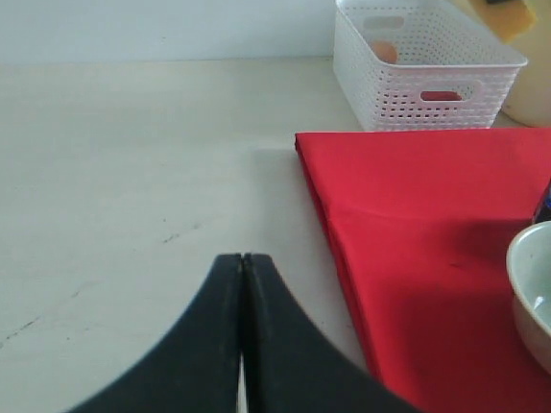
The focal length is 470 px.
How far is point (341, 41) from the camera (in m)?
0.59
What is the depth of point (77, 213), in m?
0.40
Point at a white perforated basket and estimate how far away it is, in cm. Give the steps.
Position in the image: (447, 53)
Edges: (333, 64), (524, 64)
Size in pixels = 524 - 333 = 191 px
Real size ≈ 22.8 cm
Depth = focal length × real size / size in pixels = 470 × 22.8 / 191 = 56.1 cm
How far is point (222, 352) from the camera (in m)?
0.07
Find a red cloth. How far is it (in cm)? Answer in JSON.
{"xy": [421, 209], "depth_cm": 39.2}
